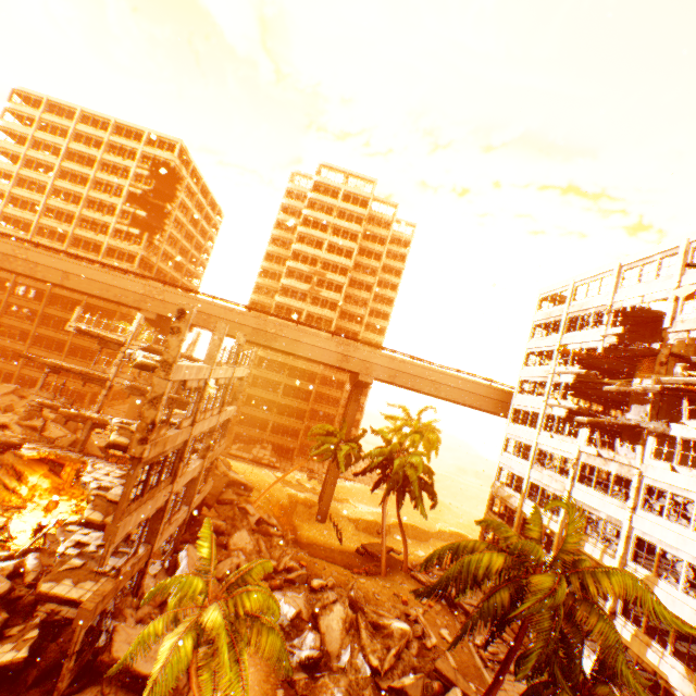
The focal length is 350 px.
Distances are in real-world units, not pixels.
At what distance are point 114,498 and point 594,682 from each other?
1909 centimetres

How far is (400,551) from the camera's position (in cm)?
3719

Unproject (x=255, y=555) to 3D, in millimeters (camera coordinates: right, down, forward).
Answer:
(-6454, 14381, 24156)

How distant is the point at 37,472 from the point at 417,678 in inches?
1075

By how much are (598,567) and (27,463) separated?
3356 centimetres

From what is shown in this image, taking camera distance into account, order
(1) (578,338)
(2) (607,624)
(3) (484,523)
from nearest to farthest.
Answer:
(2) (607,624)
(3) (484,523)
(1) (578,338)

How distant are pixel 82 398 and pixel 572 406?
212 feet

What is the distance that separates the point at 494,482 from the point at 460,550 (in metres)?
24.2

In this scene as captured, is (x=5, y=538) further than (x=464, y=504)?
No

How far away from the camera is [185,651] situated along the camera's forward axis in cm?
907

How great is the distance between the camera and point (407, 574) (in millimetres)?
30828

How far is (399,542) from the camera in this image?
40.5m

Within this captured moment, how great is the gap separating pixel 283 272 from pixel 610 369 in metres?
48.1

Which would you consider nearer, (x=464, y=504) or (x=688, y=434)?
(x=688, y=434)

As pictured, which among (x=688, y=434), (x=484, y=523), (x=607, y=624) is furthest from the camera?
(x=688, y=434)

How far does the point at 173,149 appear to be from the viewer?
55.8m

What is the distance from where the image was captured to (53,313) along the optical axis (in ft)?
162

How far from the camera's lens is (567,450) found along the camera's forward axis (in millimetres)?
26984

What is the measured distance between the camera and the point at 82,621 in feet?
41.0

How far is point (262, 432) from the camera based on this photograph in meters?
53.5

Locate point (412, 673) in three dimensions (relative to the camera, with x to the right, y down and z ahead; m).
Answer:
(3.54, 17.81, 19.03)

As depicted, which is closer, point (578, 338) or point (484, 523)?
point (484, 523)

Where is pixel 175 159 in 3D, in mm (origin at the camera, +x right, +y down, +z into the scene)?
(-26066, -28533, 52625)
